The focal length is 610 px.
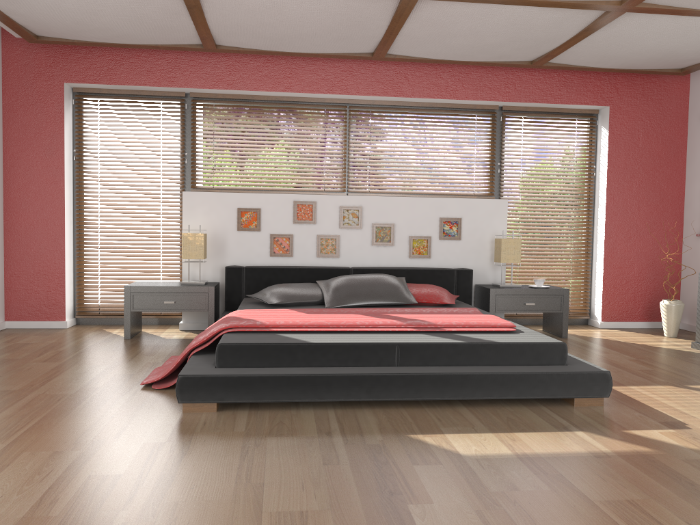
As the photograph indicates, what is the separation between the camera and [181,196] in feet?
18.1

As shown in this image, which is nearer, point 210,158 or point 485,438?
point 485,438

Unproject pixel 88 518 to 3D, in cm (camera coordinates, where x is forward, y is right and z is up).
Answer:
(183, -79, -77)

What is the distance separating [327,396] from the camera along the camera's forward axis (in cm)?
295

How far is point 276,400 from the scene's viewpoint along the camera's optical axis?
2.93 m

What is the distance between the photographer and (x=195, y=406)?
9.54ft

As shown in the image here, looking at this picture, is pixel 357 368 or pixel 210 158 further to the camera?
pixel 210 158

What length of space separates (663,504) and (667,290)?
4403 millimetres

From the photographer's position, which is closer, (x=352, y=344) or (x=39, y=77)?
(x=352, y=344)

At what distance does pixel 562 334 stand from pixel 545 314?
0.37 meters

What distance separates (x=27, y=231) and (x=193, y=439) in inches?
139

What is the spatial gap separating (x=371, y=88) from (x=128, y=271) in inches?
108

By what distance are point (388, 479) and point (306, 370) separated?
3.14 ft

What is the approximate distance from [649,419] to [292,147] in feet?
12.3

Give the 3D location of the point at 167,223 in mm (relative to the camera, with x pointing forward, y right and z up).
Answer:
(5491, -1656, 350)

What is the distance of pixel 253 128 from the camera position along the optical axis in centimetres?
558

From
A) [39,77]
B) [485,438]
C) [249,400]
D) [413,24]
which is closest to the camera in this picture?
[485,438]

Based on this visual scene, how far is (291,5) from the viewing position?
3.95m

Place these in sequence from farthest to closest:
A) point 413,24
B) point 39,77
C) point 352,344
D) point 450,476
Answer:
point 39,77
point 413,24
point 352,344
point 450,476

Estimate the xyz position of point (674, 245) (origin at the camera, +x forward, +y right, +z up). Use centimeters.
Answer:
(585, 313, 17)

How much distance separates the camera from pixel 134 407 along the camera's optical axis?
2.97m

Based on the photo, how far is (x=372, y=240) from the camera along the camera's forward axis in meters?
5.40

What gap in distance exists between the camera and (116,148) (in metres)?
5.40
